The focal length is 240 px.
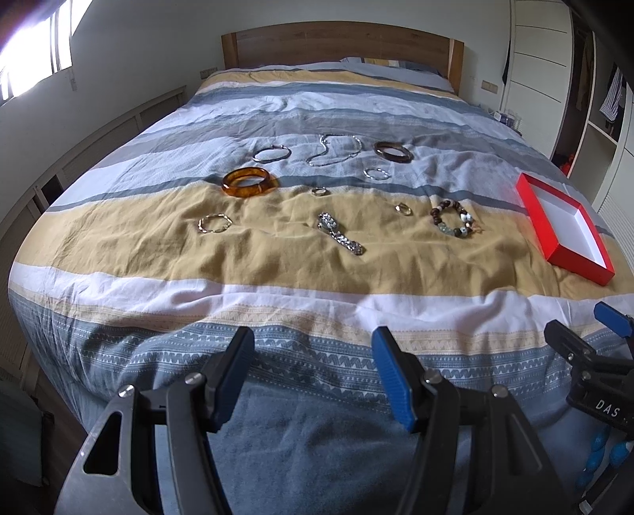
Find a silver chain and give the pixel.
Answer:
(335, 149)

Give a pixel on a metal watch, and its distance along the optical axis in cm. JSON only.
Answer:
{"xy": [340, 238], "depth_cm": 25.8}

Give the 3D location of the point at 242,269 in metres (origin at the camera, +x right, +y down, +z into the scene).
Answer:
(-0.069, 0.002, 0.228)

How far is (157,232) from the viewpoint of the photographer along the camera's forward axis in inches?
10.50

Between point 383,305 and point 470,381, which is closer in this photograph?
point 470,381

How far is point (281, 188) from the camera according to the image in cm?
32.8

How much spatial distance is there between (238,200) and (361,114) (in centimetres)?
50.3

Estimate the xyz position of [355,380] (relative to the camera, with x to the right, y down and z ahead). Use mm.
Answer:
(28, 77, 152)

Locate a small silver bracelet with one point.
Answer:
[377,173]

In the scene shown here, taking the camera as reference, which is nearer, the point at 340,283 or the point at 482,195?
the point at 340,283

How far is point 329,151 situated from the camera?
0.403 m

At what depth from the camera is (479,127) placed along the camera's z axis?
0.620m

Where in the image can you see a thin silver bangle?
(272,153)

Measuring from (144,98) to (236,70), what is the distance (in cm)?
72.3

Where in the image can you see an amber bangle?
[250, 181]

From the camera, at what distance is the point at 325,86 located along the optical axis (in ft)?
3.113

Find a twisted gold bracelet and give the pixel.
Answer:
[214, 223]

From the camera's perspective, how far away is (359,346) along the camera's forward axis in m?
0.169

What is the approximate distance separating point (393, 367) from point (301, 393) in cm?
8.7

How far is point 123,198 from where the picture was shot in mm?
343

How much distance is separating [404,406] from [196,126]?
0.820 metres

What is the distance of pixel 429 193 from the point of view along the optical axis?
318 mm

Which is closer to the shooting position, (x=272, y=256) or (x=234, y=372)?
(x=234, y=372)
